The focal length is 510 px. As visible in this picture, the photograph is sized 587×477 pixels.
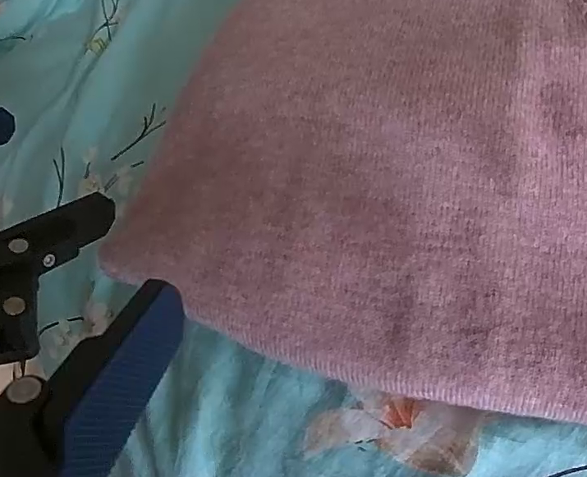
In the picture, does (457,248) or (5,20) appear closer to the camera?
(457,248)

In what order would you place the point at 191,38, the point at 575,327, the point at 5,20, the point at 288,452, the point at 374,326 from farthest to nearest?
the point at 5,20
the point at 191,38
the point at 288,452
the point at 374,326
the point at 575,327

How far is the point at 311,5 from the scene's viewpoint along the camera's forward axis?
0.200m

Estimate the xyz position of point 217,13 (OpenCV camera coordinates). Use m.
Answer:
(-0.057, -0.152, 0.323)

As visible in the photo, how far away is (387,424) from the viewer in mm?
166

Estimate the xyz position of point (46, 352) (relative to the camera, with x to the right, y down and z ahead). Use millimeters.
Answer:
(-133, 65, 243)

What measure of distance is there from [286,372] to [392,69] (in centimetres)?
11.7

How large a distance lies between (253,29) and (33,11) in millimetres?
332

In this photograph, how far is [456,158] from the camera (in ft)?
0.473

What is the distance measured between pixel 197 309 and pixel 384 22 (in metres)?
0.126

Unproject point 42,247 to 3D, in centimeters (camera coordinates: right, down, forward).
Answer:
(-8.1, 0.6, 14.8)

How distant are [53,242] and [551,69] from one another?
0.557ft

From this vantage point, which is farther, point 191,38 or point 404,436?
point 191,38

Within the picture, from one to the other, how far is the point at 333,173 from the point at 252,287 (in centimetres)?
4.6

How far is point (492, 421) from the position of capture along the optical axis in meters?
0.151

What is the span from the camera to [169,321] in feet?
0.355

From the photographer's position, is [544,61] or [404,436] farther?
[404,436]

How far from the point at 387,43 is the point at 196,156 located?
0.279 ft

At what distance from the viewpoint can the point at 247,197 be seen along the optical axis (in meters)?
0.173

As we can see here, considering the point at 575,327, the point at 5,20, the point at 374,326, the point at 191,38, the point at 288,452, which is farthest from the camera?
the point at 5,20

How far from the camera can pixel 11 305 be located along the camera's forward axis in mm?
128

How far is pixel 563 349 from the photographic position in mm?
128

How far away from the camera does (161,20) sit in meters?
0.340
